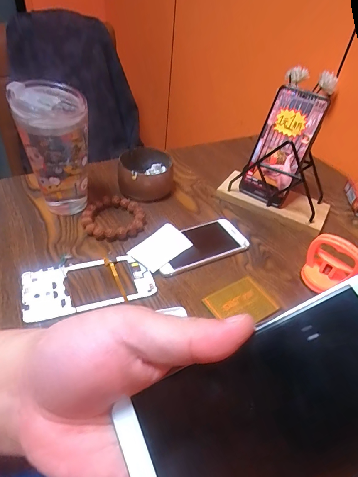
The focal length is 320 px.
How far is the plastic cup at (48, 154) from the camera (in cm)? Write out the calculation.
Edge pixels: (36, 80), (80, 212)
Real size ≈ 18.7 cm
Size in the image = √((80 − 36)² + (212 − 80)²) = 139 px
Distance = focal length × real size ÷ size in the image = 320 × 18.7 ÷ 139 = 43.1 cm
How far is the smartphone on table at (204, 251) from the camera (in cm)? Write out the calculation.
Edge pixels: (159, 271), (248, 240)
Real size ≈ 12.8 cm
Size in the image = √((248 − 159)² + (271 − 240)²) = 94 px
Distance = focal length × real size ÷ size in the image = 320 × 12.8 ÷ 94 = 43.6 cm
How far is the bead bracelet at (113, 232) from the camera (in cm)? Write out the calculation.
Edge pixels: (80, 219), (145, 219)
Real size ≈ 9.3 cm
Size in the image = 145 − 80 = 65 px
Distance = focal length × real size ÷ size in the image = 320 × 9.3 ÷ 65 = 45.8 cm
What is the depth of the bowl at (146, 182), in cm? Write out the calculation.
Edge pixels: (117, 174), (173, 174)
Real size ≈ 9.1 cm
Size in the image = 173 − 117 = 56 px
Distance = focal length × real size ÷ size in the image = 320 × 9.1 ÷ 56 = 52.0 cm
